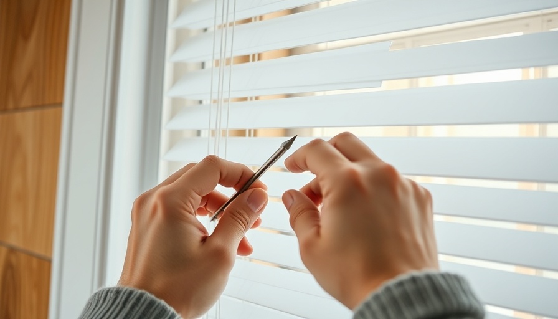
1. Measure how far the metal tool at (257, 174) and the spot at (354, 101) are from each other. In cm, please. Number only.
11.9
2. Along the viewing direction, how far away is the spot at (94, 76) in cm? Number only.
79.4
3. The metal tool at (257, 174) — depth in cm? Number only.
58.2
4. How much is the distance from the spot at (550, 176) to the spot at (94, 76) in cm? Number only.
51.9
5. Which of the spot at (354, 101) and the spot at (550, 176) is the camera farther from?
spot at (354, 101)
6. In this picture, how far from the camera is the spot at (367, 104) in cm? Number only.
61.4
